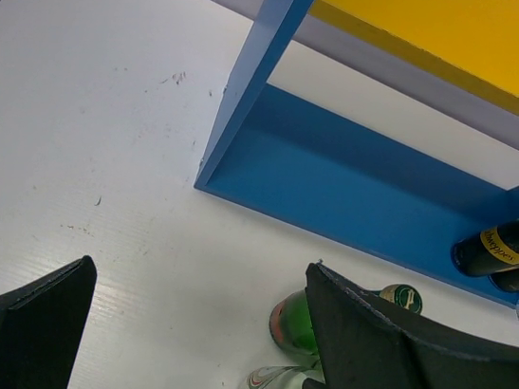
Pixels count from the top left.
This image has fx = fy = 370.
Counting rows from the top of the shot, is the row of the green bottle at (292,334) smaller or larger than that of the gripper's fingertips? Larger.
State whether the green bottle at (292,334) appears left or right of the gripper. right
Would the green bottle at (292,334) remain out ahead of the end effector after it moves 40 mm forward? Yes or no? Yes.
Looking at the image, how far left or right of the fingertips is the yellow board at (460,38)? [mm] right 168
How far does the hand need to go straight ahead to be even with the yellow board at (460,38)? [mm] 172
